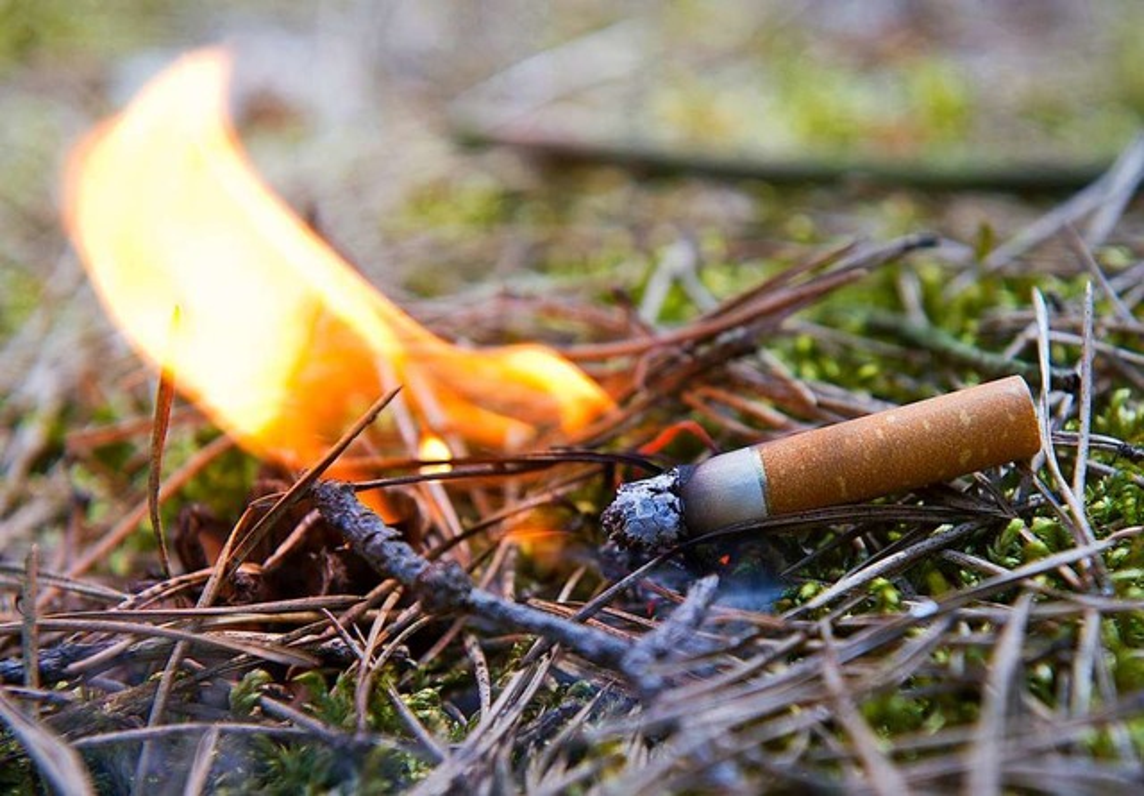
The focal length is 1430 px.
How far is the twig seen at x=776, y=169 from where the picture was taken?

22.2 centimeters

How far is pixel x=989, y=22 from where the picture was taken?

30.3 centimeters

How far is the cigarette filter seen at x=833, y=465 from where the picture was taken?

12.8 centimeters

How far is pixel x=903, y=516 from where the picture was taken?

13.1 centimeters

